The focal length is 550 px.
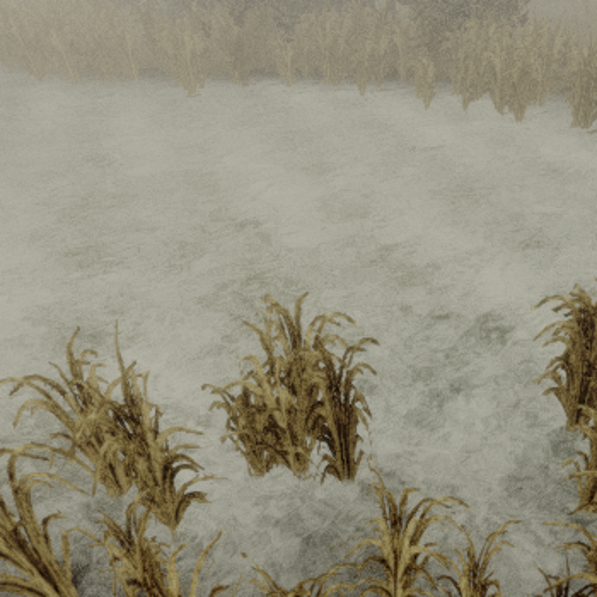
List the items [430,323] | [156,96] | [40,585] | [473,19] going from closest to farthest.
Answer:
[40,585]
[430,323]
[473,19]
[156,96]

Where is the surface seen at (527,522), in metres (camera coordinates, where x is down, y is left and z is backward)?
(2.01, -2.07, -4.42)

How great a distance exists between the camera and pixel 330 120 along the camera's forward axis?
15.6 meters

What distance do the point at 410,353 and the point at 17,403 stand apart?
4638 millimetres

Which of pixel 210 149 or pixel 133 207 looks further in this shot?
pixel 210 149

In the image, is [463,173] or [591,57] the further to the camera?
[591,57]

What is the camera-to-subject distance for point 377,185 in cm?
1162

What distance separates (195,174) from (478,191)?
608cm

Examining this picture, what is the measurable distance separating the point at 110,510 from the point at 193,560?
107cm

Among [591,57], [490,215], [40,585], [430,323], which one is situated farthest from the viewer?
[591,57]

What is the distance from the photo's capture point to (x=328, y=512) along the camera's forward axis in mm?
4861

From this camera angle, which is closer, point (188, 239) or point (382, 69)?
point (188, 239)

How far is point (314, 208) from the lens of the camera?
10885 mm

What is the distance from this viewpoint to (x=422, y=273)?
8.42m

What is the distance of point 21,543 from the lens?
4.04m

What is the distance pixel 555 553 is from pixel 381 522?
196cm

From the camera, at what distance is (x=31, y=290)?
9197 mm

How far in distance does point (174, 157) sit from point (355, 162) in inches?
166

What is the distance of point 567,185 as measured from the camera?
1074cm

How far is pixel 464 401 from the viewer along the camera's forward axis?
5.89 meters

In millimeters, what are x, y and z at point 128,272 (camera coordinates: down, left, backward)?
(-331, 2568, -9423)

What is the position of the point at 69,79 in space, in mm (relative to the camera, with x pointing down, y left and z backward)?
(-6915, 7181, -20998)

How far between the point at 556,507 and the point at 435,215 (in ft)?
21.6
